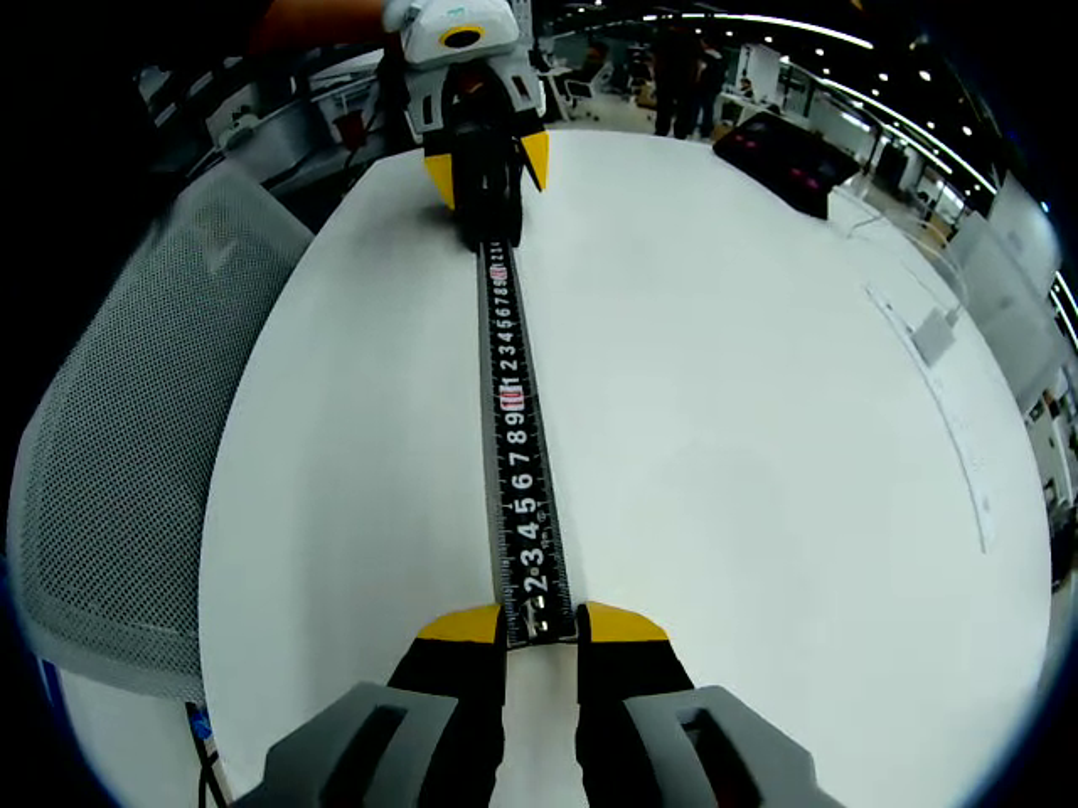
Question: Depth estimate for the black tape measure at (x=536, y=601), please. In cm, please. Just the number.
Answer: 12

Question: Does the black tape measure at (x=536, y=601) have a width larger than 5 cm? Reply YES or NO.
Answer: NO.

